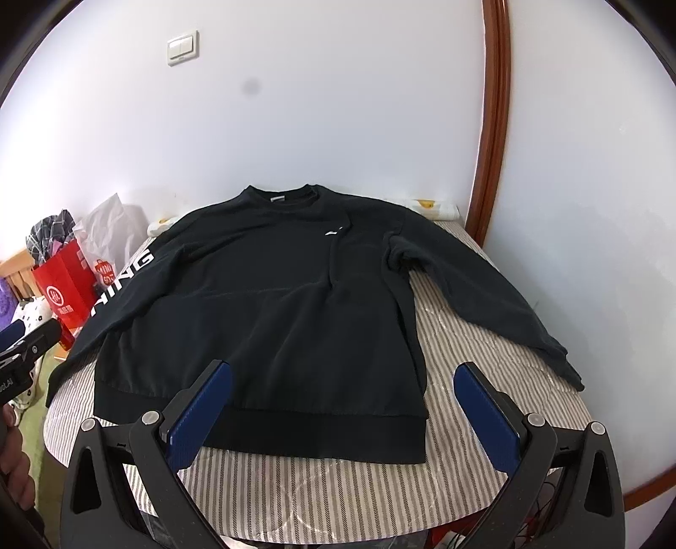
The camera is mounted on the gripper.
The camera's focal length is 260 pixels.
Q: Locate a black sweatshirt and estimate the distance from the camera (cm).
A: (262, 304), 40 cm
